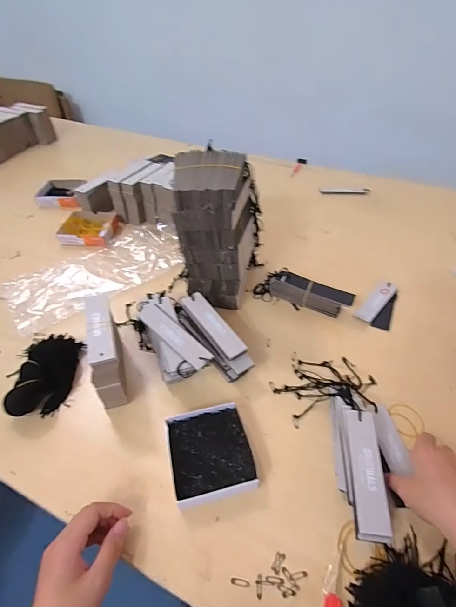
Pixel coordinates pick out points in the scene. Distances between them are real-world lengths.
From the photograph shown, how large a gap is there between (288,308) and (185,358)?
0.243 meters

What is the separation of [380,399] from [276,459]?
0.174 meters

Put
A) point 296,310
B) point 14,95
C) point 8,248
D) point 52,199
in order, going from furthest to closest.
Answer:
point 14,95
point 52,199
point 8,248
point 296,310

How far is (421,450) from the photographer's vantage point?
376 millimetres

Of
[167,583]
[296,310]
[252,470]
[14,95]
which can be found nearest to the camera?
[167,583]

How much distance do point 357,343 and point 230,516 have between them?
0.326 m

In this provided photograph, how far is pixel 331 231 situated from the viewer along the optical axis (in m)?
0.801

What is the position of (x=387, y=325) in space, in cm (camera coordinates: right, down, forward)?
(27.6, 3.7, 59.5)

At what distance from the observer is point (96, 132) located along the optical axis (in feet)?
4.076

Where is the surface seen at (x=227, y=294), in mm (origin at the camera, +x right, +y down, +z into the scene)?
(0, -16, 598)

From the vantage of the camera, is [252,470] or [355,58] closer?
[252,470]

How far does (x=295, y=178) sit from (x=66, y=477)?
913 mm

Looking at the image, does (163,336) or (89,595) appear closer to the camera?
(89,595)

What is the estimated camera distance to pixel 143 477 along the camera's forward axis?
1.384 ft

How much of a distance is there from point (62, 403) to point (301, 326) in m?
0.393

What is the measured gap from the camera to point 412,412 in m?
0.473

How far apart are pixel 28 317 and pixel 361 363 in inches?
22.48

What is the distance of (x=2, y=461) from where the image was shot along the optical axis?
44.1 cm

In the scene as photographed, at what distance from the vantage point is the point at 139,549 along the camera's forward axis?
0.369 metres

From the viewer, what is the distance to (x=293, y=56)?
236.1 centimetres

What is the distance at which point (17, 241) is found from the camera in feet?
2.547

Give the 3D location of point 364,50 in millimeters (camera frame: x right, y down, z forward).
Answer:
(845, -1569, 2137)

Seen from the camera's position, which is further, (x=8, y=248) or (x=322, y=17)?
(x=322, y=17)
